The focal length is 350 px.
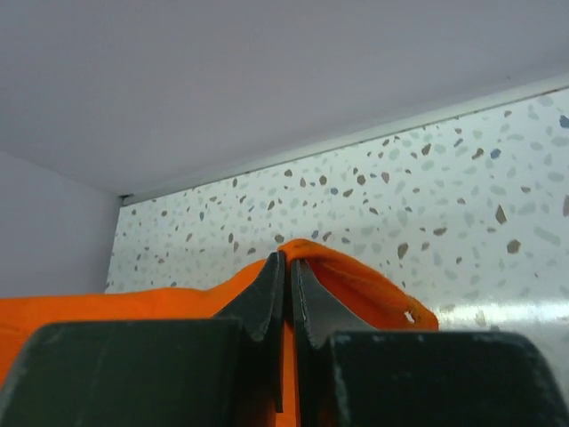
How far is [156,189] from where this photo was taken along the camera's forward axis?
855 mm

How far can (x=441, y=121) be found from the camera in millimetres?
545

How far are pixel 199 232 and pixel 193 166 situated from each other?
145 millimetres

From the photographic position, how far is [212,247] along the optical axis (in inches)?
27.72

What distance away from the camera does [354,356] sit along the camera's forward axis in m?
0.032

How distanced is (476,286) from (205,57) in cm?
46.8

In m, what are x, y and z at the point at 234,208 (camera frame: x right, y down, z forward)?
(-0.115, -0.021, 0.706)

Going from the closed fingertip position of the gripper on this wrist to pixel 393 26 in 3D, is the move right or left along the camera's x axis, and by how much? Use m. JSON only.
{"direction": "right", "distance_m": 0.124}

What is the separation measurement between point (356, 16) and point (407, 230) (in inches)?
11.62

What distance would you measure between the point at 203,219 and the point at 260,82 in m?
0.337

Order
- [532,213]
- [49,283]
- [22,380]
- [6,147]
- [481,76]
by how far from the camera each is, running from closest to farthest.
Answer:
1. [22,380]
2. [532,213]
3. [481,76]
4. [6,147]
5. [49,283]

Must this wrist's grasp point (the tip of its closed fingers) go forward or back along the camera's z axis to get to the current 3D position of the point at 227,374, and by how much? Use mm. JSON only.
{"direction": "back", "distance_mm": 115}

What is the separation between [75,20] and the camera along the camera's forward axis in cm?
41.6

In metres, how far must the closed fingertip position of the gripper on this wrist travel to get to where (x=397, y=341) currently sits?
0.118

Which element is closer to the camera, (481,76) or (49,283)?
(481,76)

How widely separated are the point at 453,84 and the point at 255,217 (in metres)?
0.399

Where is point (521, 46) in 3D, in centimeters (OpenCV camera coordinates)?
(29.4, -22.0, 44.1)

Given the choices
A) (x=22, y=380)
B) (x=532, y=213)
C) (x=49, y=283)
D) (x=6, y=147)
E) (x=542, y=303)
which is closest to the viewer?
(x=22, y=380)

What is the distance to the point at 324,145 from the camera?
641 millimetres

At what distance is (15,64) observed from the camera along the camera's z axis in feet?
1.594

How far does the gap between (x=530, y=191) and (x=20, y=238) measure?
93.3cm

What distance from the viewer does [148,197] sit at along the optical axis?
2.819 feet

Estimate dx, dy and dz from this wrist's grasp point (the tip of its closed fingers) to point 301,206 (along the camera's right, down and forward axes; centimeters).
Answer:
(2.0, -4.0, 47.7)

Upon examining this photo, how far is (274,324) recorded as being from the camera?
0.256 ft

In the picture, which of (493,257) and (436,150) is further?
(436,150)

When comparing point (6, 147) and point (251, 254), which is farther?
point (6, 147)

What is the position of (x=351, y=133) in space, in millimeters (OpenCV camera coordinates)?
(106, -150, 617)
